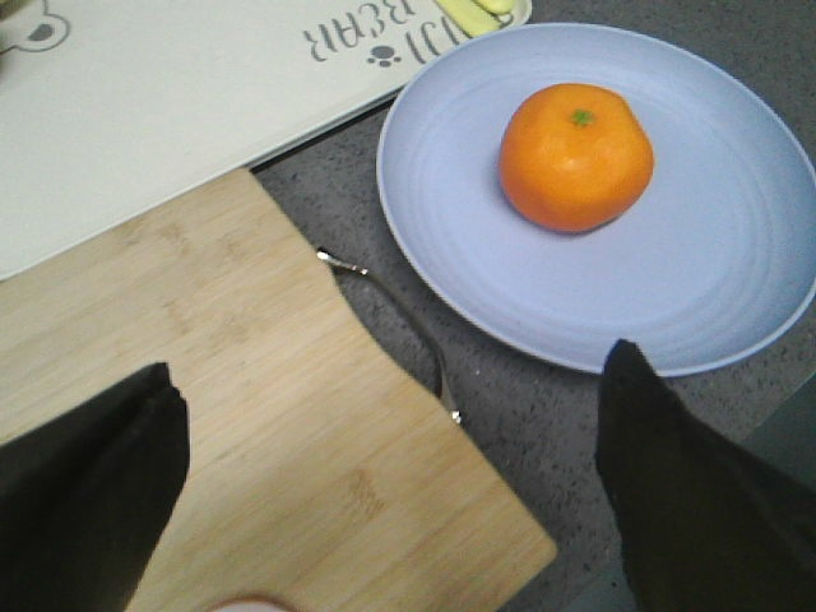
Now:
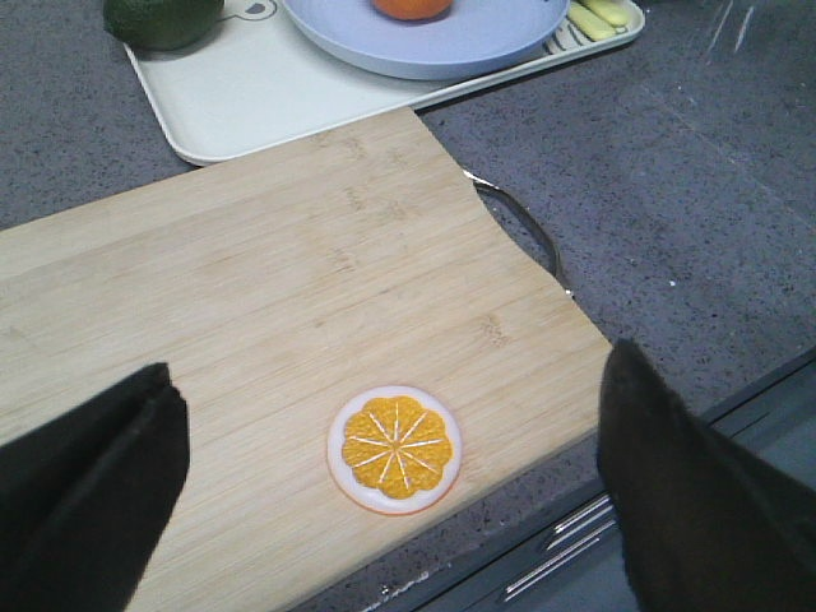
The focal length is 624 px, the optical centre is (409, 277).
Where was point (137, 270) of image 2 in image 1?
out of view
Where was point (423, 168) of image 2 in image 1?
[268, 258]
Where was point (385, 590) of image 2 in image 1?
out of view
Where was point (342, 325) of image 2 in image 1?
hidden
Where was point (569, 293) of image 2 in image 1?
[457, 418]
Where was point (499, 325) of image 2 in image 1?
[371, 484]
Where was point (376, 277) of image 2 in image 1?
[211, 435]
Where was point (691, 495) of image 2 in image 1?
on the gripper
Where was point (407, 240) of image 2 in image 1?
[250, 371]
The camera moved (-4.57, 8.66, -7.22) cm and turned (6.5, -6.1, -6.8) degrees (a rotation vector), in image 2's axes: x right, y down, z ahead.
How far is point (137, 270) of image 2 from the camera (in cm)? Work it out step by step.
In image 1: out of view, so can't triangulate
Depth ≈ 32.6 cm
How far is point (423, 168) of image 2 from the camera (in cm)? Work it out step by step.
In image 1: (268, 258)
Lens distortion: small
With the camera's turn undone = (268, 258) rotated by (-6.5, 6.1, 6.8) degrees = (335, 316)
Shift in y = 316 - 168 = 148 px
Pixels from centre = 316 - 277 = 39 px
Depth = (focal length * move down - pixels from centre * move ahead) / shift = (624 * 8.66 - 39 * (-7.22)) / 148 = (5403.84 - (-281.58)) / 148 = 5685.42 / 148 = 38.4 cm
